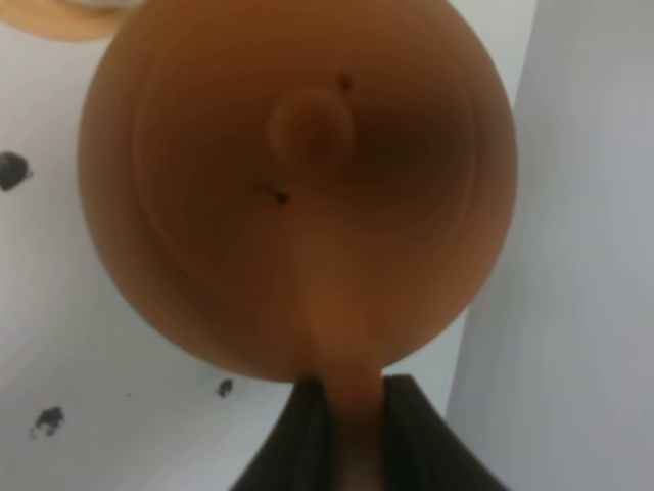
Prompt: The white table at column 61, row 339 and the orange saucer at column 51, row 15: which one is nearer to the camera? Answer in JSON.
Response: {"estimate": "orange saucer"}

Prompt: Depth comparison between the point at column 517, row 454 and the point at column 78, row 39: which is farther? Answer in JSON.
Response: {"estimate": "point at column 517, row 454"}

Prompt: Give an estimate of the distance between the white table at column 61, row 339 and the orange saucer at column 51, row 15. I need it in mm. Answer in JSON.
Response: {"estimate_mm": 93}

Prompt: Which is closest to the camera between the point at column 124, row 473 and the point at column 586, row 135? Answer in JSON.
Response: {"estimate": "point at column 124, row 473"}

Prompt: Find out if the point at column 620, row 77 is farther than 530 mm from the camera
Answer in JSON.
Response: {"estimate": false}

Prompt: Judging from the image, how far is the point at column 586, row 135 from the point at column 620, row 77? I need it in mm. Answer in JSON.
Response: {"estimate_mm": 37}

